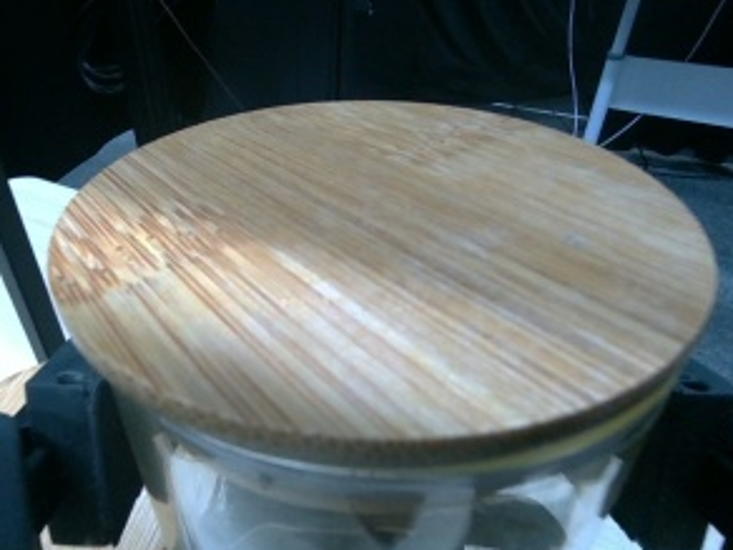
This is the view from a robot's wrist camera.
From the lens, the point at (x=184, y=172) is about 8.3 cm away.
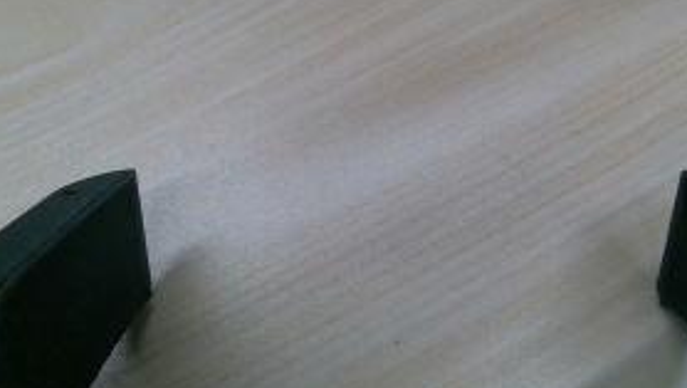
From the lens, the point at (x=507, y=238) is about 10.5 cm away.
